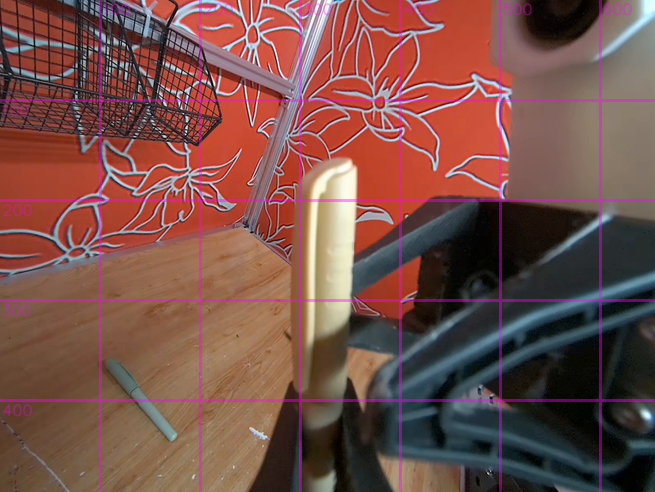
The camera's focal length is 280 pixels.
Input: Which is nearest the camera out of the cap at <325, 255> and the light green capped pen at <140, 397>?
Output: The cap
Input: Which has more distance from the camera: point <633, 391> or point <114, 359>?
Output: Point <114, 359>
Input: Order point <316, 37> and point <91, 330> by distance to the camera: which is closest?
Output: Point <91, 330>
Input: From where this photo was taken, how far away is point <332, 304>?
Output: Around 6.6cm
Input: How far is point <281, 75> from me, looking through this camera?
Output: Around 69.7cm
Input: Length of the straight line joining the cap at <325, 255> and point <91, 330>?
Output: Around 49.8cm
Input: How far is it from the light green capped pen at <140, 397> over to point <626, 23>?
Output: Around 48.5cm
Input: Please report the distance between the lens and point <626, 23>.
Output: Around 7.2cm
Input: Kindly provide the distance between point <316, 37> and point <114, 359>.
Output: Around 76.8cm
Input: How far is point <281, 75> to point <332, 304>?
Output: Around 77.2cm
